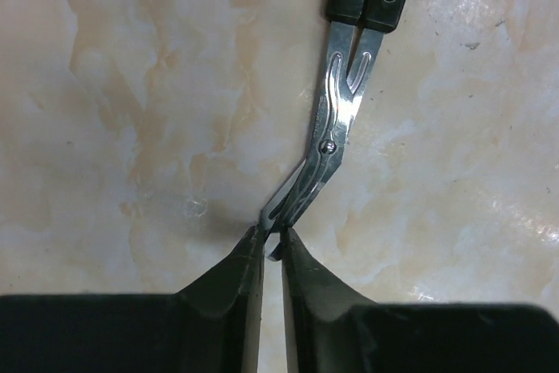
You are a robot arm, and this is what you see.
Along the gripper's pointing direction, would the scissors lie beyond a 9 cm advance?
No.
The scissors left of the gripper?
No.
